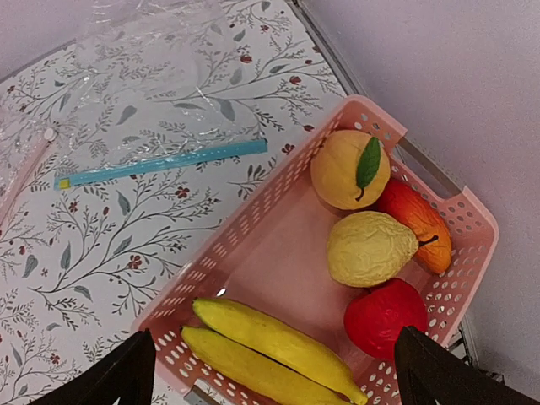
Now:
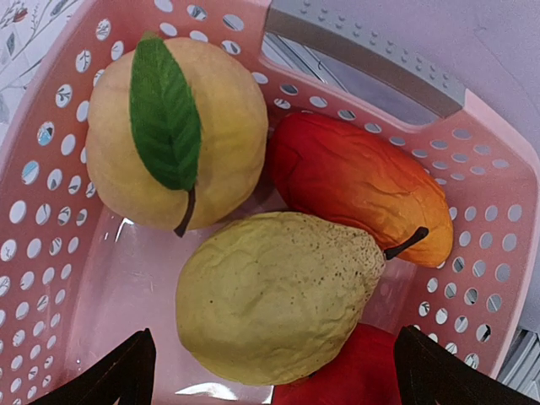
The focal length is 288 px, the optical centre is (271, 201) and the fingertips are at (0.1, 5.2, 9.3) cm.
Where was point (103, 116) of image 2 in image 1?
[343, 151]
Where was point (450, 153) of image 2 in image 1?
[456, 215]
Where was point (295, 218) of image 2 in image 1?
[388, 216]
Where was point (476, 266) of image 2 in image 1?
[459, 272]
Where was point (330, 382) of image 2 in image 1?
[386, 289]
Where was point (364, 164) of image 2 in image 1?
[418, 208]
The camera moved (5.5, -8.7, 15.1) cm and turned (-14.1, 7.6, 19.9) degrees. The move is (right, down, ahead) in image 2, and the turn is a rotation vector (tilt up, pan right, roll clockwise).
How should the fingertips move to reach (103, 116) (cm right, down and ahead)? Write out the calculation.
Same point in image 1: (343, 151)
Lens distortion: too large to triangulate
Depth by eye ≈ 7.5 cm
Right of the camera ≈ -5.1 cm
Down from the camera ≈ -2.6 cm
From the fingertips = (right, down, depth) − fingertips = (-5.1, -2.6, 7.5) − (0.1, 5.2, 9.3) = (-5.2, -7.8, -1.8) cm
Is that point where the fingertips would close? no
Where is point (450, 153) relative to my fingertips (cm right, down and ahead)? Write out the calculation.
Same point in image 1: (456, 215)
Lens distortion: too large to triangulate
Depth by eye ≈ 12.0 cm
Right of the camera ≈ 8.7 cm
Down from the camera ≈ -2.3 cm
From the fingertips = (right, down, depth) − fingertips = (8.7, -2.3, 12.0) − (0.1, 5.2, 9.3) = (8.6, -7.5, 2.7) cm
Is that point where the fingertips would close? no
